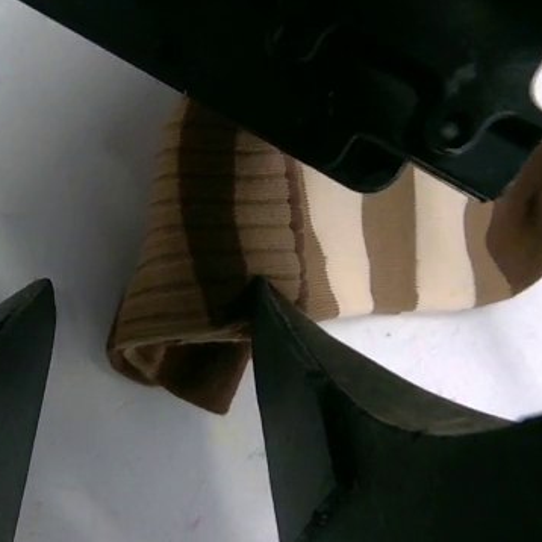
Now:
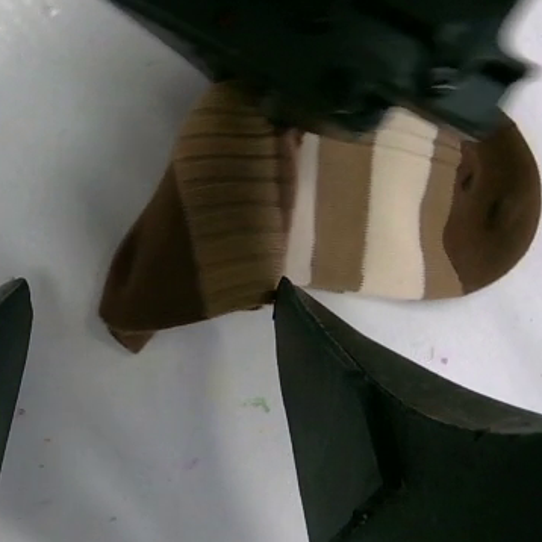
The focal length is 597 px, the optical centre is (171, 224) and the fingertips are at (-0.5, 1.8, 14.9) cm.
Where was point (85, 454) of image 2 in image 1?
[83, 505]
